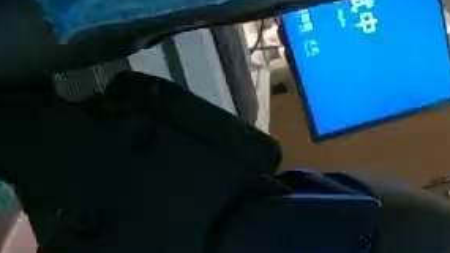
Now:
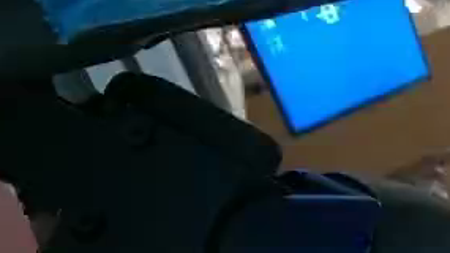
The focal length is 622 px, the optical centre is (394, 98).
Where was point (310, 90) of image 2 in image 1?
[339, 97]
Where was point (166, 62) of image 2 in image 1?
[203, 51]
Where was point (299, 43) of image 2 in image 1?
[333, 48]
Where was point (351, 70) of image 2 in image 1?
[381, 82]
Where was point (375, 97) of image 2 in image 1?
[401, 112]
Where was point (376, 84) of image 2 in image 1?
[404, 100]
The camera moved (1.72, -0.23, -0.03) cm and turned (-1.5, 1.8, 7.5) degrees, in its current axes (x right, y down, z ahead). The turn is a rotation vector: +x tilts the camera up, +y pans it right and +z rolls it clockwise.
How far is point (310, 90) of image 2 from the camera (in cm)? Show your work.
Same point in image 1: (339, 97)
Lens distortion: small
Corrected for the turn = (339, 97) rotated by (1.5, -1.8, -7.5) degrees = (319, 89)
Disparity in x = 319 - 310 = 9 px, too small to triangulate
Depth by eye ≈ 136.5 cm
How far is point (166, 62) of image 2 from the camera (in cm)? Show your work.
Same point in image 1: (203, 51)
Lens distortion: small
Corrected for the turn = (203, 51) rotated by (1.5, -1.8, -7.5) degrees = (175, 61)
Disparity in x = 175 - 166 = 9 px, too small to triangulate
Depth by eye ≈ 107.7 cm
